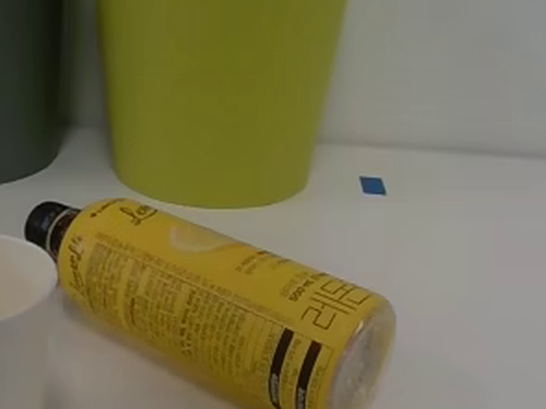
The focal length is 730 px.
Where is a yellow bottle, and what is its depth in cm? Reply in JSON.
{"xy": [295, 347], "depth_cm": 29.1}
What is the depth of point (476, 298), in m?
0.44
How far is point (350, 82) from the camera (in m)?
0.66
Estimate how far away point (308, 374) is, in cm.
28.7
